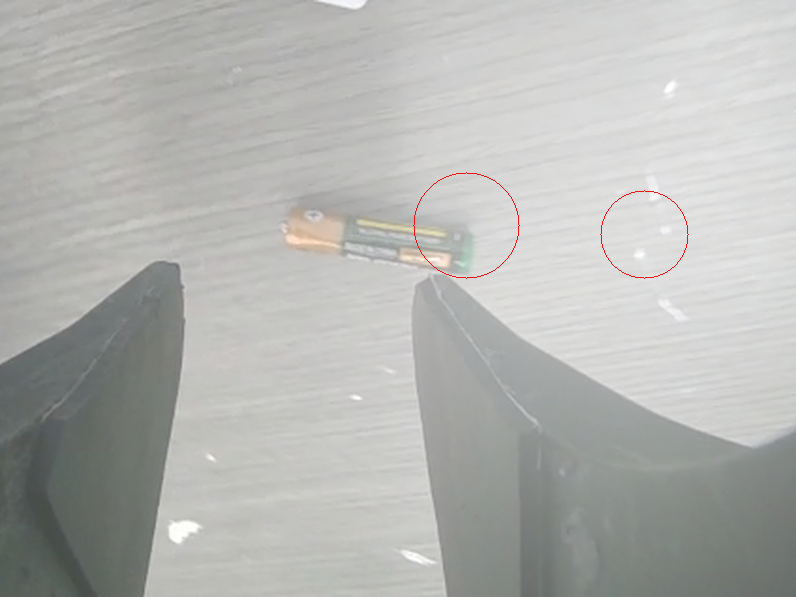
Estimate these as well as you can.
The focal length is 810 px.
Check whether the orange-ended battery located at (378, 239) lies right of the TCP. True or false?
True
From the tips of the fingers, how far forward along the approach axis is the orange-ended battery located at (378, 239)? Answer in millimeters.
27mm
